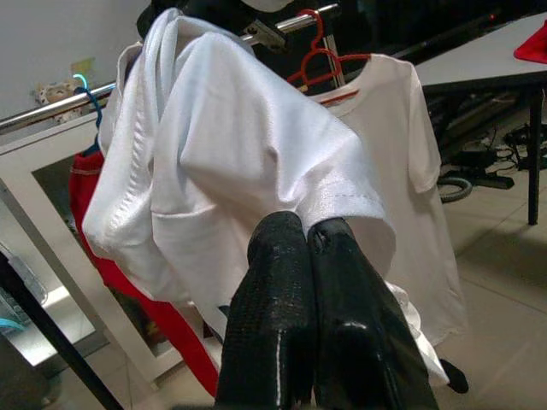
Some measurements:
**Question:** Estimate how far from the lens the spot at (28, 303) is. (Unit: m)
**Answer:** 0.589 m.

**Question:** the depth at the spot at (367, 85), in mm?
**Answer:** It's about 705 mm away.

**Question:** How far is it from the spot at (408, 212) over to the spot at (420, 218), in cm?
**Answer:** The distance is about 3.4 cm.

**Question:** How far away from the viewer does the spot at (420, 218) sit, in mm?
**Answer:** 784 mm from the camera.

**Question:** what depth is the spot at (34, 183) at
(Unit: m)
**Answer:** Around 0.874 m.

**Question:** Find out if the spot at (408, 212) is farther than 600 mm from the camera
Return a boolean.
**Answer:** true

